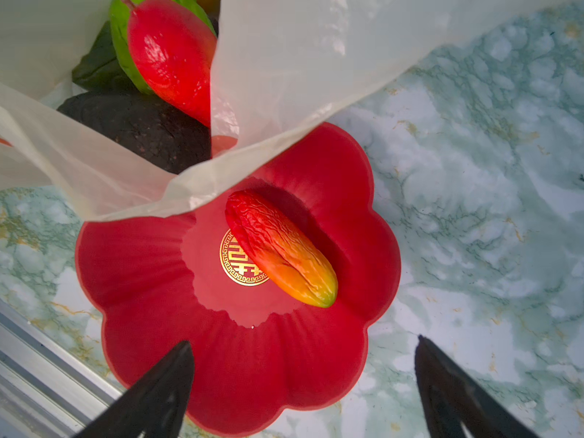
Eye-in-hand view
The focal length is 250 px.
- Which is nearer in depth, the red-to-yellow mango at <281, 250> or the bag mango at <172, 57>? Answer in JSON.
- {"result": "bag mango"}
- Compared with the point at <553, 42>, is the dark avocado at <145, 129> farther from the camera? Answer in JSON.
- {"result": false}
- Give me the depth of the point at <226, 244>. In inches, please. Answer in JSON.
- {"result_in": 9.6}
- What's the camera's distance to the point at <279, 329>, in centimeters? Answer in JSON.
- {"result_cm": 23.7}
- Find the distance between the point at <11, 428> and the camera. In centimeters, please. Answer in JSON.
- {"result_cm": 26.5}
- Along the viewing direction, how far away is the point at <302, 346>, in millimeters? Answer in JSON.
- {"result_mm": 223}
